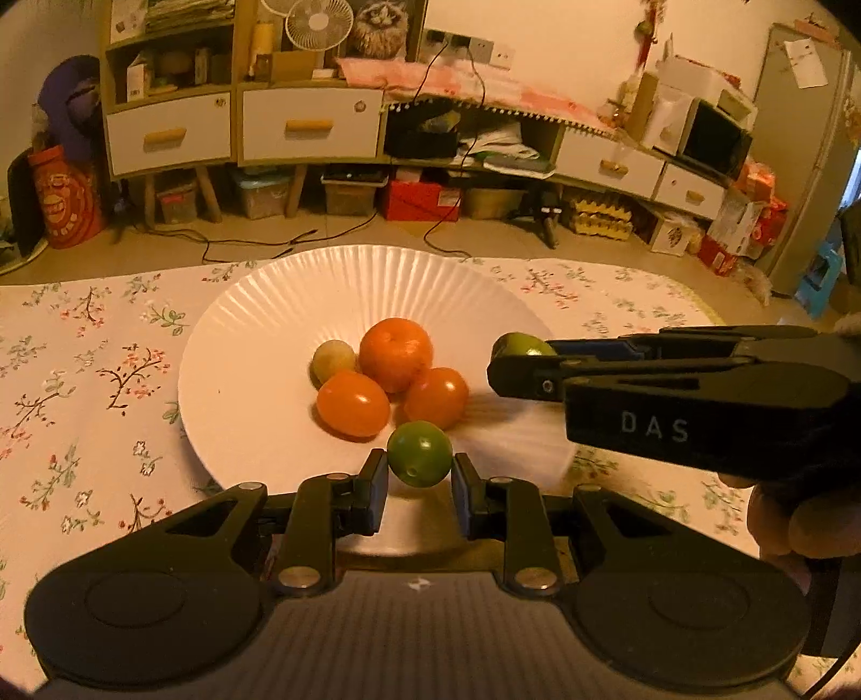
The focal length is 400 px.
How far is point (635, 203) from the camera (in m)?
1.29
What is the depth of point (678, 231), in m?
1.30
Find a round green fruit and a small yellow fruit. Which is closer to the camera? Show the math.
Round green fruit: pixel (420, 448), depth ≈ 14.8 cm
Small yellow fruit: pixel (333, 356), depth ≈ 21.2 cm
Comparison: 14.8 < 21.2
Closer: round green fruit
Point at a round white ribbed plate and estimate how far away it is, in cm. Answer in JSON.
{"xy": [246, 390], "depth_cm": 19.1}
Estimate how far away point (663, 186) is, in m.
1.16
